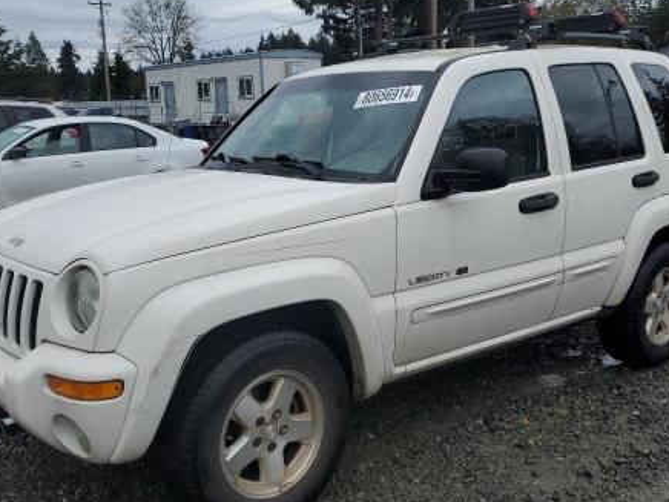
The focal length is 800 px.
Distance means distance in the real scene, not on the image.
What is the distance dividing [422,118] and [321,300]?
3.37 ft

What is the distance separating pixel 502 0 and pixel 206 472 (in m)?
50.1

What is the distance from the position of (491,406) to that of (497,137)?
4.93 ft

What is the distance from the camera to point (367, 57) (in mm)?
4980

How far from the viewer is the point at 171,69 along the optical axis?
40.7 metres

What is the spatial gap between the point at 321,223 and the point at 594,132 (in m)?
1.96

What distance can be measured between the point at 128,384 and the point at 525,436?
221cm

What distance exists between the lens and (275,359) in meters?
3.02

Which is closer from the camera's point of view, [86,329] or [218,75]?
[86,329]

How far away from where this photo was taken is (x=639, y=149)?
182 inches

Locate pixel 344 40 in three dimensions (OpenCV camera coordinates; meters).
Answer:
(0.65, -14.22, 54.84)

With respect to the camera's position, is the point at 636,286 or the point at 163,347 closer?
the point at 163,347

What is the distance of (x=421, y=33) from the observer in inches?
1884

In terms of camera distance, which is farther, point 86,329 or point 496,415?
point 496,415

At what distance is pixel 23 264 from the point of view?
3.11 meters

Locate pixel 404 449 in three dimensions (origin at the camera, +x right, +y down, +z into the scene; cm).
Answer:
(34, 98, 393)

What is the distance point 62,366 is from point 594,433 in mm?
2713

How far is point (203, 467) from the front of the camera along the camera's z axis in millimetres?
2878

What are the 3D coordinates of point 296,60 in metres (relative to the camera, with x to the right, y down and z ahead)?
(-1.67, -8.38, 35.61)

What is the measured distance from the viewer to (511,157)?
398 cm

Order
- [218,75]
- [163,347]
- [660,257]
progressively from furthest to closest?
[218,75], [660,257], [163,347]

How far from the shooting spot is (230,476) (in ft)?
9.92

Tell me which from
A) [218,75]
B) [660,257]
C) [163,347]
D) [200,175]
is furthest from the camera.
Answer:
[218,75]
